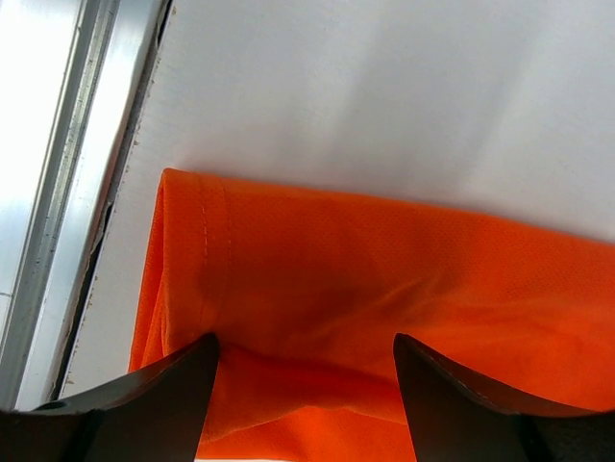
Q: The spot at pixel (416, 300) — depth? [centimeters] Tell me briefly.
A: 15.0 cm.
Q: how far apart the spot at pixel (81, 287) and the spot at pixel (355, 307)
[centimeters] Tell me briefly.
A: About 10.5 cm, straight-line.
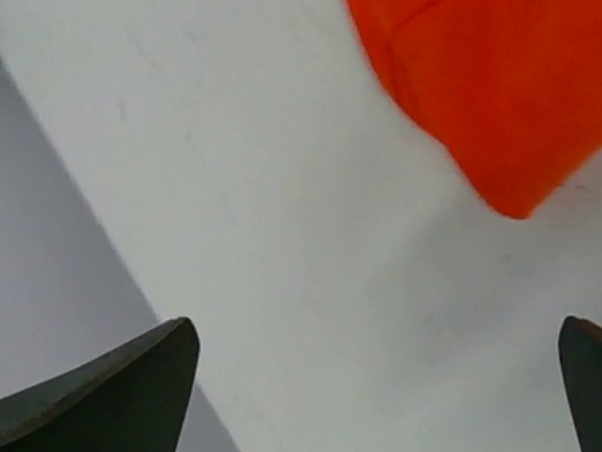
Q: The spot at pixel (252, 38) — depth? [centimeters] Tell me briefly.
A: 30.6 cm.
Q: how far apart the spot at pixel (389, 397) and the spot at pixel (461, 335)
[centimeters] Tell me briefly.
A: About 6.1 cm, straight-line.
